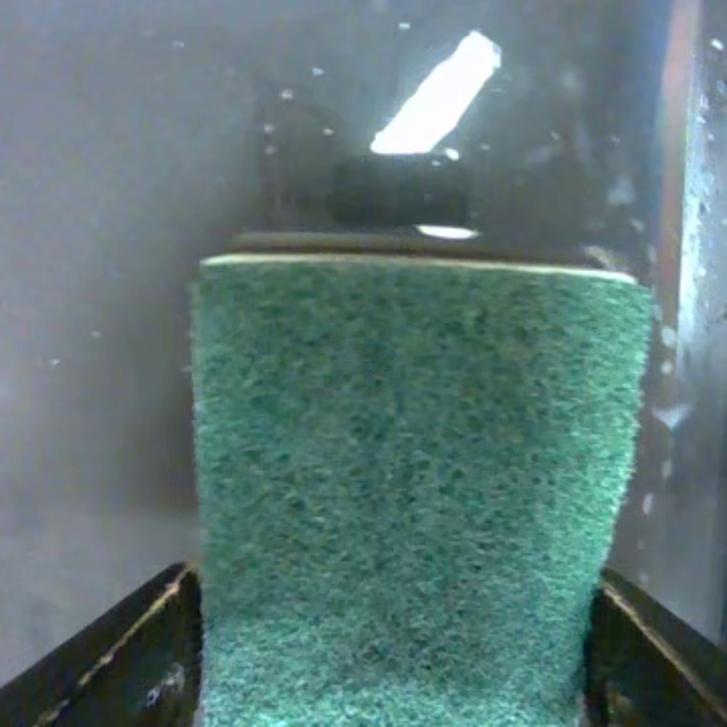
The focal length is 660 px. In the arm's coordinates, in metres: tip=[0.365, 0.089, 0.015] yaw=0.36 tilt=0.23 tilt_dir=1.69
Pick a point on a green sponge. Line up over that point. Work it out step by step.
Green sponge: pixel (419, 384)
Where the gripper would land: (386, 601)
Error right in the image ≈ 0.002 m
Error up in the image ≈ 0.034 m
Image right, in the arm's axes = (cos(yaw), sin(yaw)) = (cos(0.36), sin(0.36)) = (0.936, 0.352)
Image up, in the arm's axes = (-sin(yaw), cos(yaw)) = (-0.352, 0.936)
Move = error right * image right + error up * image up = 0.002 * (0.936, 0.352) + 0.034 * (-0.352, 0.936) = (-0.010, 0.033) m
New position = tip + move = (0.365, 0.089) + (-0.010, 0.033) = (0.355, 0.122) m
Length of the move = sqrt((-0.010)^2 + 0.033^2) = 0.034 m
Lined up before moving (within 0.02 m)? 0.034 >= 0.02, so no
